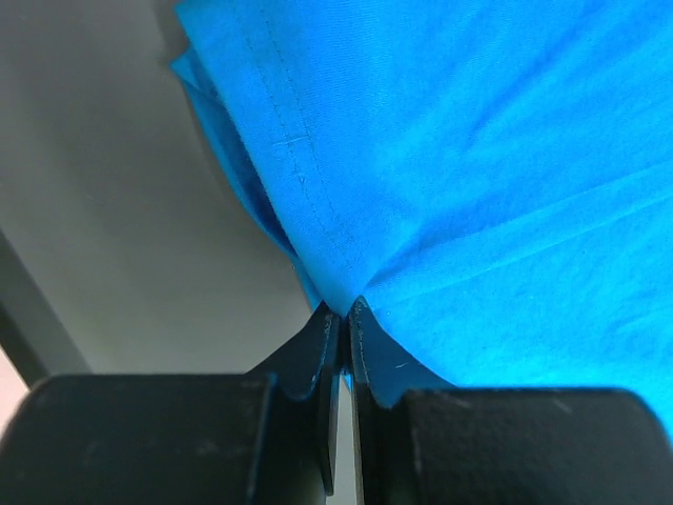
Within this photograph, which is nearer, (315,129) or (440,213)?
(315,129)

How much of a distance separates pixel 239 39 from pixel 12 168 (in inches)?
3.31

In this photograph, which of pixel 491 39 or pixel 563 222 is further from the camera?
pixel 563 222

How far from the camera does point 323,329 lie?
0.356 feet

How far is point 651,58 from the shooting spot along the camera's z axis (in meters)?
0.135

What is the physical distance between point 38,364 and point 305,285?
112 mm

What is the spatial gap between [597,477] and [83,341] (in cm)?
17.9

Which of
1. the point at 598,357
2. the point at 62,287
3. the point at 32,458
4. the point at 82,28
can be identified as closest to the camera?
the point at 32,458

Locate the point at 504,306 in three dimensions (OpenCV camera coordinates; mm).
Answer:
(69, 23, 174)

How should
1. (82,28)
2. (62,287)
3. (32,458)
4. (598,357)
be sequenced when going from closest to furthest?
(32,458) < (82,28) < (62,287) < (598,357)

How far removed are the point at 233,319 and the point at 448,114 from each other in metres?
0.110

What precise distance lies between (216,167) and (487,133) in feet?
0.303

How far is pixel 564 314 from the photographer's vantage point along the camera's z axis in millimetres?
180

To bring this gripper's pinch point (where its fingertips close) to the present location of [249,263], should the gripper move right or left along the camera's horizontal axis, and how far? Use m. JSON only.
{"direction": "left", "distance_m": 0.035}

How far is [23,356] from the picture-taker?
0.160 meters

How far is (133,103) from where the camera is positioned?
0.409 feet

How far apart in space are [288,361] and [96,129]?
0.322 ft

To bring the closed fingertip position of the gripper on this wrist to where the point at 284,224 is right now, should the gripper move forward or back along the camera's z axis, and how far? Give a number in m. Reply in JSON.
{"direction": "back", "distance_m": 0.024}

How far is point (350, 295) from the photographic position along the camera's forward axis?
0.467 ft

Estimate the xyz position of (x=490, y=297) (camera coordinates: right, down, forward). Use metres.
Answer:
(0.062, 0.018, 0.171)

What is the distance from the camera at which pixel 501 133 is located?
0.460 feet

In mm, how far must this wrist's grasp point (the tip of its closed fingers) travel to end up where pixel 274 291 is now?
30

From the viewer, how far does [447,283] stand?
16.4 cm

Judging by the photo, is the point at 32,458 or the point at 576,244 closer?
the point at 32,458

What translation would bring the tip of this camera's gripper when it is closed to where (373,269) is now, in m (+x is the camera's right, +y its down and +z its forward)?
(0.011, -0.013, 0.002)

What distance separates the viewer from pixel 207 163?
0.445 feet

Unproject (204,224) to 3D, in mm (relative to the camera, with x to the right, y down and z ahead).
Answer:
(-49, -10, 145)
